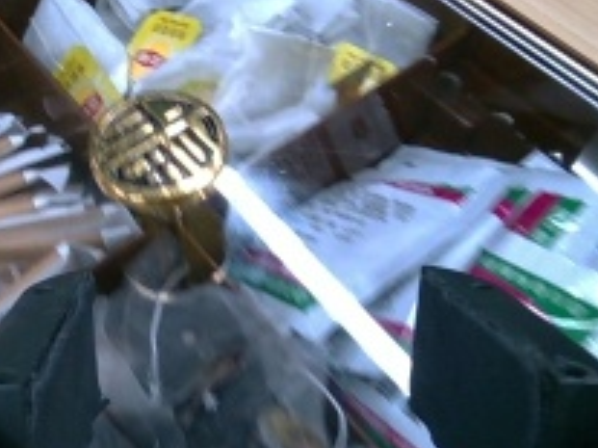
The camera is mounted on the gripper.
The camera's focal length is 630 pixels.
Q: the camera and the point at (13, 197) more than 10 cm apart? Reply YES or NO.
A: YES
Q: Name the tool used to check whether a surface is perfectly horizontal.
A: A spirit level.
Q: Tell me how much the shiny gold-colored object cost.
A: Can't tell from a photo.
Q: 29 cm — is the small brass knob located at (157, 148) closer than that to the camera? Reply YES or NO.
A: YES
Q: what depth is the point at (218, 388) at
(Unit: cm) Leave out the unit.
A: 14.6
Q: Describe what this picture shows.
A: A gripper's two dark fingers reach toward a shiny gold-colored object with a round patterned top, above a divided compartment full of packets and plastic bags.
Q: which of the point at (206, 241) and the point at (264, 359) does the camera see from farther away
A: point at (206, 241)
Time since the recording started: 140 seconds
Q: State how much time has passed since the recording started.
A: 140 seconds have passed since the recording started.
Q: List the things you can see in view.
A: A gold-colored object with a round patterned top, white packets with red and green markings, clear plastic bags, yellow labels, dark dividers and two dark gripper fingers.
